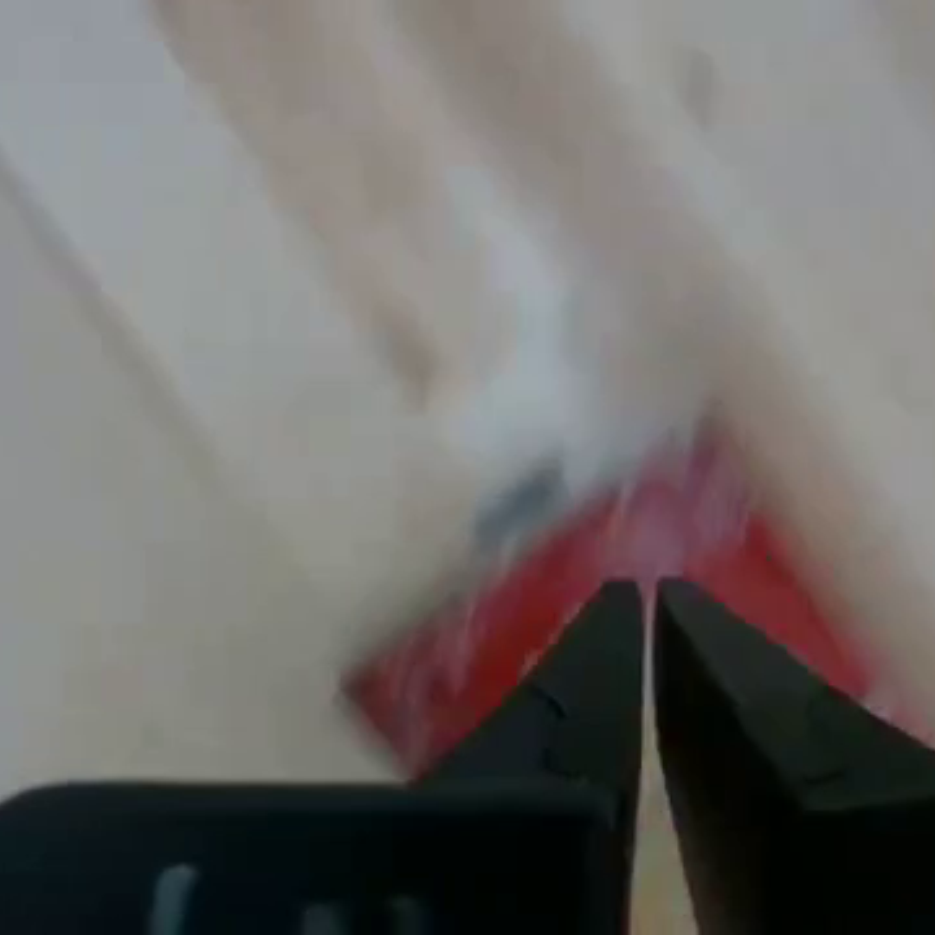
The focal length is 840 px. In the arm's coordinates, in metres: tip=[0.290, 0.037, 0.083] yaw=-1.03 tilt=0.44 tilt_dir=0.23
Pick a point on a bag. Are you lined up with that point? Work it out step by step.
Bag: at (505, 648)
Spot straight below the gripper: (563, 574)
Offset right in the picture ≈ -0.011 m
Offset up in the picture ≈ -0.015 m
Picture right, in the arm's axes = (cos(yaw), sin(yaw)) = (cos(-1.03), sin(-1.03)) = (0.515, -0.857)
Picture up, in the arm's axes = (-sin(yaw), cos(yaw)) = (0.857, 0.515)
Move = offset right × picture right + offset up × picture up = -0.011 × (0.515, -0.857) + (-0.015) × (0.857, 0.515) = (-0.019, 0.002) m
Target = tip + move = (0.290, 0.037) + (-0.019, 0.002) = (0.271, 0.039) m
Length of the move = √((-0.019)² + 0.002²) = 0.019 m
Lined up (within 0.02 m)? 0.019 < 0.02, so yes
